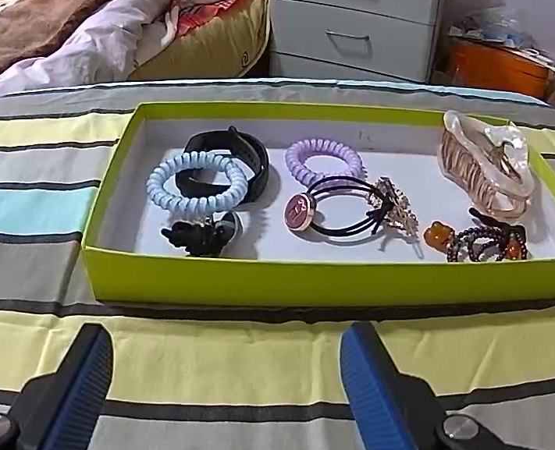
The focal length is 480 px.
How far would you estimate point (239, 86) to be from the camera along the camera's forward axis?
413mm

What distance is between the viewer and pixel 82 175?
0.983 feet

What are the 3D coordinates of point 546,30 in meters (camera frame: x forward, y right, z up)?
(1.206, 0.834, 0.573)

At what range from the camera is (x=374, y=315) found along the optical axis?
228mm

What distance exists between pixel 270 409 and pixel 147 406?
0.050m

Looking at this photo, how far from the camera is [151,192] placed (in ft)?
0.817

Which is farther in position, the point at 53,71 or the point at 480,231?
the point at 53,71

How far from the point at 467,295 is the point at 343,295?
66 mm

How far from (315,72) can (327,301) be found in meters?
0.983

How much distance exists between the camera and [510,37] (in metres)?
1.185

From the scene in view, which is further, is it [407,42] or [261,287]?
[407,42]

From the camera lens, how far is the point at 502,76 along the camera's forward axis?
1.140 meters

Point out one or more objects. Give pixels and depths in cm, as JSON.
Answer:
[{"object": "green tray", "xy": [341, 281], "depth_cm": 21.4}]

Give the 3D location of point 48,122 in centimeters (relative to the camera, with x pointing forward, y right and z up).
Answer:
(35.6, -18.6, 8.4)

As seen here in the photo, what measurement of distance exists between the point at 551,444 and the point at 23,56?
29.42 inches

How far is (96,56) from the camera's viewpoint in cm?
63.3

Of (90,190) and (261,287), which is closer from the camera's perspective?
(261,287)

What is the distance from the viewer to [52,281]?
227 mm
